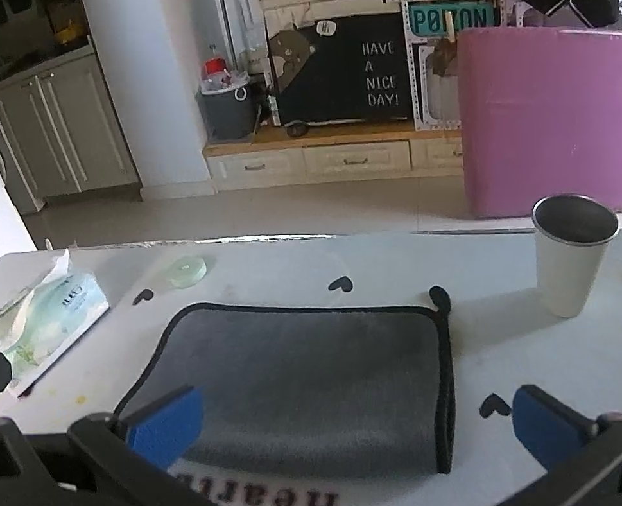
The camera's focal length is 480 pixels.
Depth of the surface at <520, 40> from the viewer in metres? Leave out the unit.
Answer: 1.42
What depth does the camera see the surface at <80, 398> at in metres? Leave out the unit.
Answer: 0.46
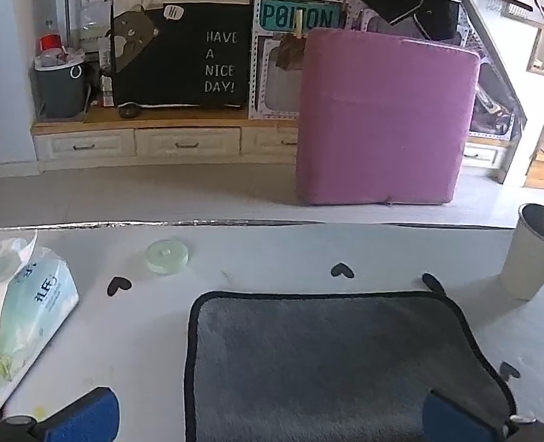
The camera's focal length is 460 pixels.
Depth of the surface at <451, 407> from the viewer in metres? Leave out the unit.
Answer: 0.11
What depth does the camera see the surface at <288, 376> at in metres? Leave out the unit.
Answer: 0.39
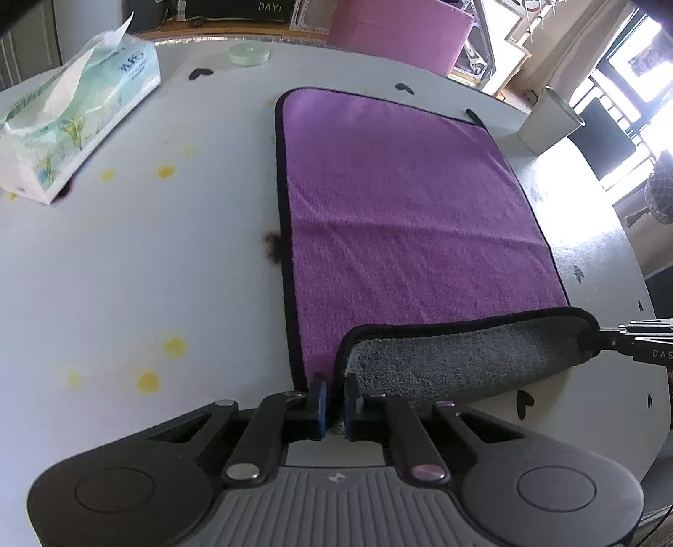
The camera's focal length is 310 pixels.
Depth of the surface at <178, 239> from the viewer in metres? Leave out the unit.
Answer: 0.18
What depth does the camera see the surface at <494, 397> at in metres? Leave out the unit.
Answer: 0.21
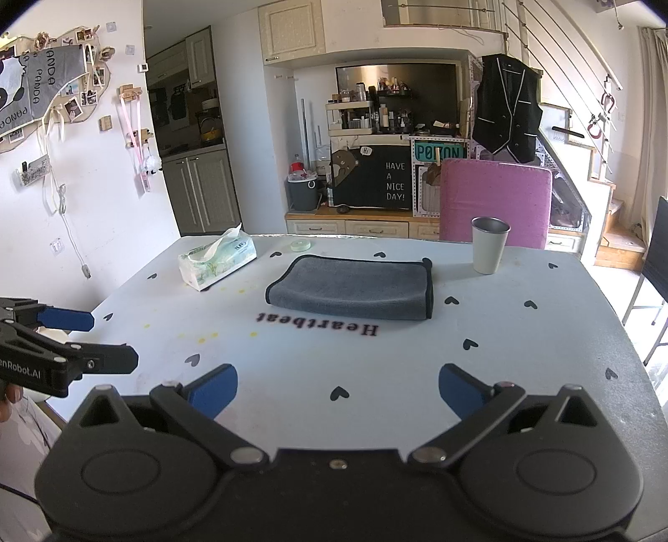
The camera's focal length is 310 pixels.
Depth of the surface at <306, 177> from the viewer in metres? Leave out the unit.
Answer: 2.33
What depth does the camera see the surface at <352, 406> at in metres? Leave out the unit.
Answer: 0.38
